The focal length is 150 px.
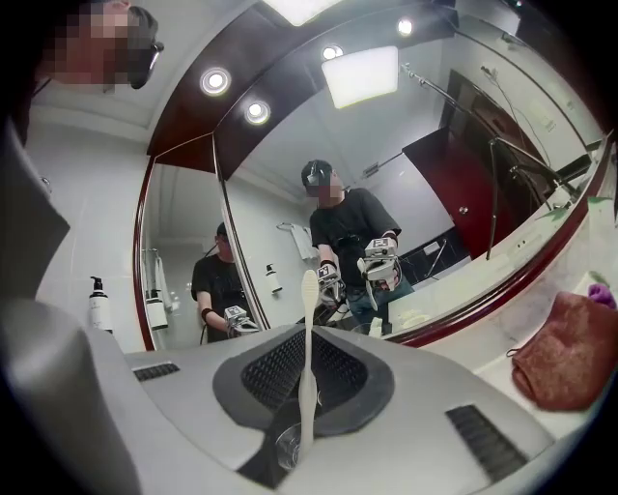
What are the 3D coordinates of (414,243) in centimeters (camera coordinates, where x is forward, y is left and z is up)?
(186.0, -152.4, 11.6)

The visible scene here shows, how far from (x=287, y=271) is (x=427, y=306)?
850 millimetres

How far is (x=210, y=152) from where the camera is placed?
0.661 meters

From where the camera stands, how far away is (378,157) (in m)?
1.591

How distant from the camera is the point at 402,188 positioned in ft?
6.118

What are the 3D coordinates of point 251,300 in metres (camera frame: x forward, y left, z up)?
(0.363, 0.157, -0.131)

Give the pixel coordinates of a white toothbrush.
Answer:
[307,338]

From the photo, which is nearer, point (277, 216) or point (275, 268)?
point (275, 268)

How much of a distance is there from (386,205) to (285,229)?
1.626 meters

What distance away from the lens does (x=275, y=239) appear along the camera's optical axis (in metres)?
1.115

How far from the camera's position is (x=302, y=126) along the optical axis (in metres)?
0.951

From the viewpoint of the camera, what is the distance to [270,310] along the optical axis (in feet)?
2.436

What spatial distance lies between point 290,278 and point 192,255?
1.350 m

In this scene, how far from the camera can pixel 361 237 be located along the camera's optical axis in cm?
78.0

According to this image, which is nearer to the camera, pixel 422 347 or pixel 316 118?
pixel 422 347

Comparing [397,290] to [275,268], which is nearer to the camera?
[397,290]

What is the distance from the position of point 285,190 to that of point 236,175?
65.4 cm

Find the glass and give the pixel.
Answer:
(290, 447)

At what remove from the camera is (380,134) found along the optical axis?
125.1 cm
